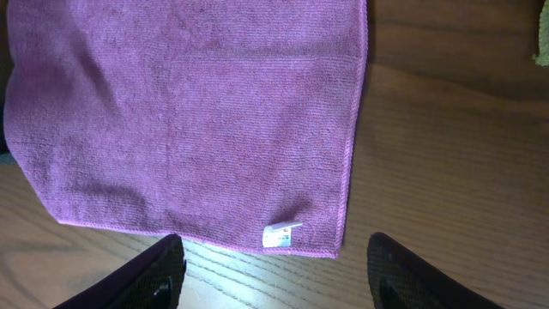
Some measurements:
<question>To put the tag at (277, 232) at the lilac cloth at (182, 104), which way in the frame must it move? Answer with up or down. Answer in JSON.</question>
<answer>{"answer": "up"}</answer>
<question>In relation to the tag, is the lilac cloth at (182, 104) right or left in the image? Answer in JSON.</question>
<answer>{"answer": "left"}</answer>
